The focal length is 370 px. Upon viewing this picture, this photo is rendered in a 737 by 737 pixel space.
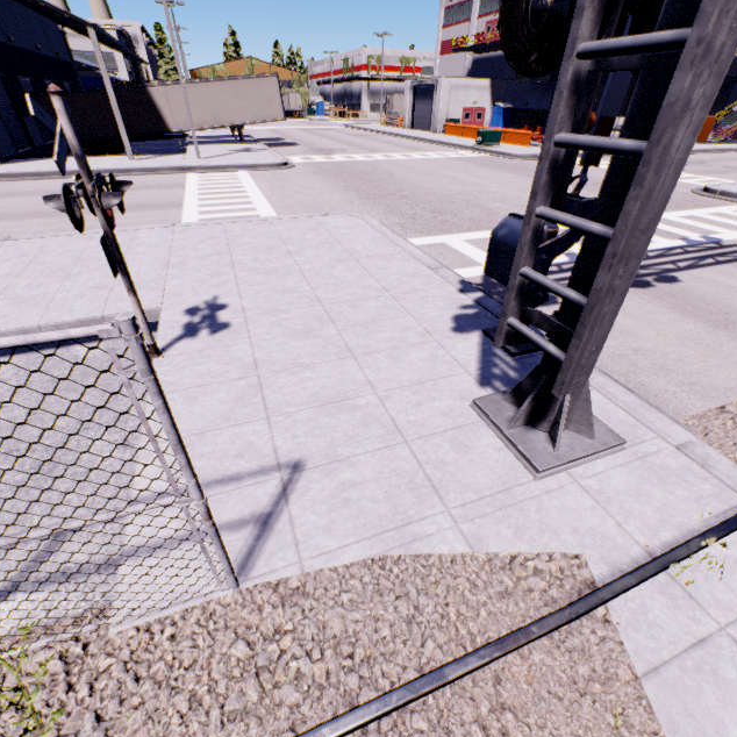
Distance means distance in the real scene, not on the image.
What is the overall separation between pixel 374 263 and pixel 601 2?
5.79 metres

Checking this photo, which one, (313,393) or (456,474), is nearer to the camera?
(456,474)

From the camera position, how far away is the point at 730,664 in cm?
229

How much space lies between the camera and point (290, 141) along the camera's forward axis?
111 feet

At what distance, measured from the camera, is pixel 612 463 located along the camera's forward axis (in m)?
3.56

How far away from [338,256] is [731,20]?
6.93 m

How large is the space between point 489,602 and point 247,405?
2977mm

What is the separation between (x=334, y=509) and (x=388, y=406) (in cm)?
141

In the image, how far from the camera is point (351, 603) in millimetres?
2490

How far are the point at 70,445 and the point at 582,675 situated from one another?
16.1 feet

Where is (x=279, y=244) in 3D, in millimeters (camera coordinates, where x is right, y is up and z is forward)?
(-2101, 2924, 8790)

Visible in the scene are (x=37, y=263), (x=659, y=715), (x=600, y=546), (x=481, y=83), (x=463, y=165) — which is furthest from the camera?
(x=481, y=83)

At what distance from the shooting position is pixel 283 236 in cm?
932

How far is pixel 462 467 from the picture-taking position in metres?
3.49

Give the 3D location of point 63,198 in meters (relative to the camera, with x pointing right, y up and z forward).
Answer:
(-2.74, 1.53, 3.34)

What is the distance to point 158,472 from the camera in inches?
134

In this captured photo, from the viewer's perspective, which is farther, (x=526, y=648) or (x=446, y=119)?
(x=446, y=119)

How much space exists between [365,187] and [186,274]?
11298 millimetres

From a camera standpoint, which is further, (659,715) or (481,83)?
(481,83)

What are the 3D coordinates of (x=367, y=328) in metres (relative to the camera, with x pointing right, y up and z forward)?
(-0.01, 0.60, 5.61)

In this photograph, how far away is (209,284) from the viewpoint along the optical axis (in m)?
6.87

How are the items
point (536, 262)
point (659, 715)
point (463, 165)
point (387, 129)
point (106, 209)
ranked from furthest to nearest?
point (387, 129), point (463, 165), point (536, 262), point (106, 209), point (659, 715)

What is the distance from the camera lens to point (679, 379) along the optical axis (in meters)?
5.11
